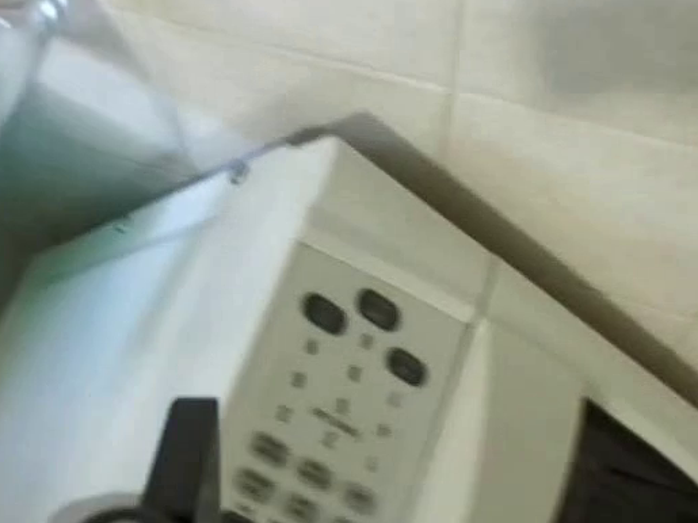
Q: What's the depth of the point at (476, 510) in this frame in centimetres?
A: 32.2
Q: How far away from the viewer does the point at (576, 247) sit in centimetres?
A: 40.3
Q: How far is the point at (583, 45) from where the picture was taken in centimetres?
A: 30.6
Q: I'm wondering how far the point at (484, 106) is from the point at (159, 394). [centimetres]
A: 14.5
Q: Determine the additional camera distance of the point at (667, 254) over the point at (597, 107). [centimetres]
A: 6.2
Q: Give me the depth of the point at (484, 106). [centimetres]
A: 34.3
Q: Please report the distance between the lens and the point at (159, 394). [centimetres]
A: 31.7
